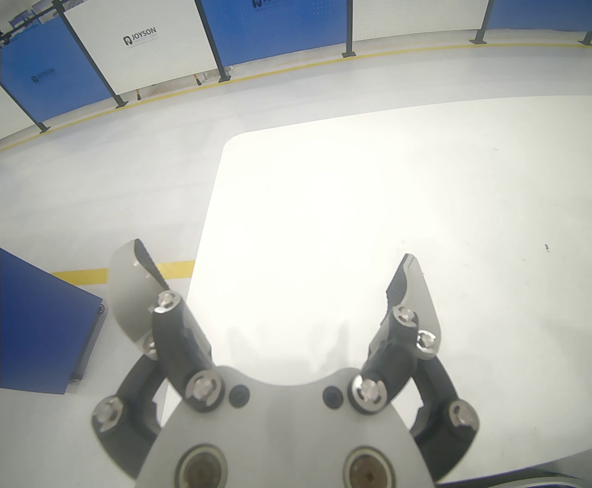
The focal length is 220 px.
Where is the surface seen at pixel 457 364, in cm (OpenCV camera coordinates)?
(17.2, 12.3, 21.4)

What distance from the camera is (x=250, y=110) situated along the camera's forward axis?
209.4cm

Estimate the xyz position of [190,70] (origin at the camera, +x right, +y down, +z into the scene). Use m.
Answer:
(-1.202, -2.147, 2.620)

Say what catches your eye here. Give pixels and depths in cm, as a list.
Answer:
- background panels [138,51]: 238.5 cm

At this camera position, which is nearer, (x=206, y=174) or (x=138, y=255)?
(x=138, y=255)

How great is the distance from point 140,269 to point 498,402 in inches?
12.23

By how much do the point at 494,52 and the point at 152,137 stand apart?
363.1 centimetres

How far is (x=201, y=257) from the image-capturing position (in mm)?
345

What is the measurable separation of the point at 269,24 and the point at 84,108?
301.0cm

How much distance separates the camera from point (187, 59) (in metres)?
2.506

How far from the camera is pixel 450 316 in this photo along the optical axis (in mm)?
240

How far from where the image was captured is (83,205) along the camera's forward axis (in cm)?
173.5

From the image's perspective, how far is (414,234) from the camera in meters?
0.305

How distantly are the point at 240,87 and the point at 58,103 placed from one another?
9.388 ft

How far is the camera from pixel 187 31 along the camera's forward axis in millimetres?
2233

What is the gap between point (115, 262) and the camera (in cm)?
8.7

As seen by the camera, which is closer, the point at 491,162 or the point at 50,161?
the point at 491,162

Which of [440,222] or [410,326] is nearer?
[410,326]
